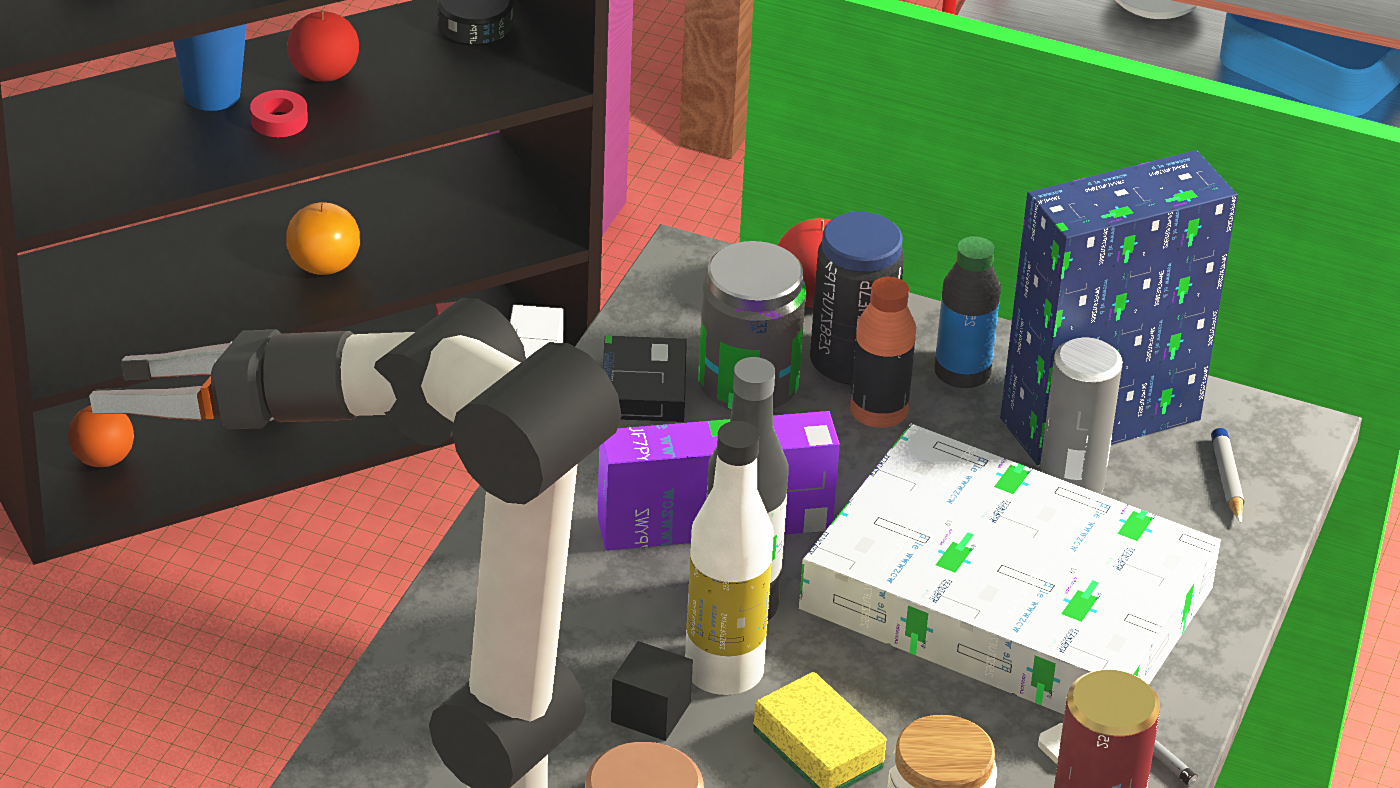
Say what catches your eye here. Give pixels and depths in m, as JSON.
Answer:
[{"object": "marker", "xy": [1228, 471], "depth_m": 2.979}, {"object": "box", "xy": [677, 478], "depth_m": 2.861}]

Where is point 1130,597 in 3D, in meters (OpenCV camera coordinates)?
(0.325, 0.154, 2.802)

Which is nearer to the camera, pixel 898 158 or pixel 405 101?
pixel 898 158

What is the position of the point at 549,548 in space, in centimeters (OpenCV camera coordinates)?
(-9.7, 10.0, 239.8)

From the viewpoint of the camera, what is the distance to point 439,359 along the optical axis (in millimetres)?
2511

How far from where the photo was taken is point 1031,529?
2.857 meters

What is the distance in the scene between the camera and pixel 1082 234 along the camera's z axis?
9.358 ft

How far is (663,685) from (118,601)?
1493 millimetres

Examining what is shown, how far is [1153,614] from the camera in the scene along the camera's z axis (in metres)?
2.789

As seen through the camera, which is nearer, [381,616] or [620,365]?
[620,365]

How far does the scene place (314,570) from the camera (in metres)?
4.133

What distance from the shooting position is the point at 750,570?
2703mm

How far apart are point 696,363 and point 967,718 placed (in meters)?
0.455

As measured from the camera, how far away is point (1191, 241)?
291.0 cm

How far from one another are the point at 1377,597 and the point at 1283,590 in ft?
4.310

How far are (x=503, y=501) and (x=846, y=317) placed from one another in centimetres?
70.0

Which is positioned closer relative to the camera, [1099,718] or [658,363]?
[1099,718]

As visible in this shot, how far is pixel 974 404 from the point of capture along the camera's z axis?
3052 millimetres
